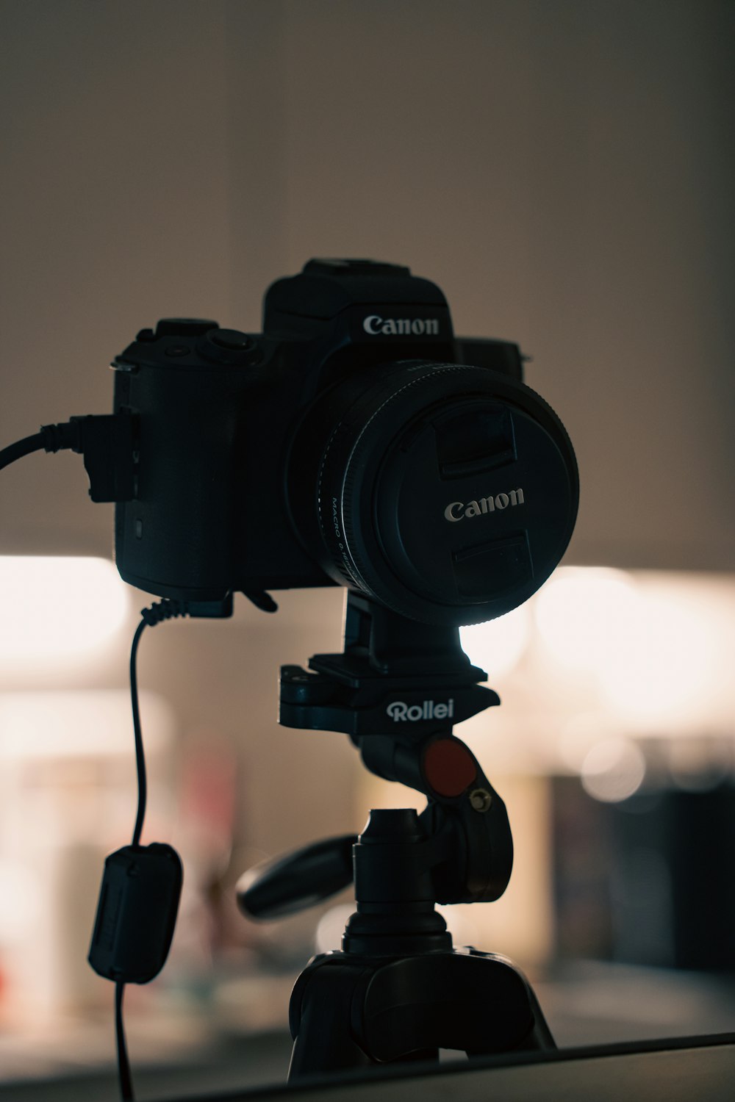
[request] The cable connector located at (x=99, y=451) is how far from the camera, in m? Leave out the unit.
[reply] 0.485
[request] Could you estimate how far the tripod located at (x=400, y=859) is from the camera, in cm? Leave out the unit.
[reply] 46.5
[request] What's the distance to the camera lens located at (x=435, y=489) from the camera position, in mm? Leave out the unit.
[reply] 437
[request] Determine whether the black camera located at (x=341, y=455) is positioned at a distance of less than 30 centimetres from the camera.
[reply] no
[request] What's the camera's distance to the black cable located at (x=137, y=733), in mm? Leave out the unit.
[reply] 496
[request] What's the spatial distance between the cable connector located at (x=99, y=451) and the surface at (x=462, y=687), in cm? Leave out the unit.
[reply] 11.3
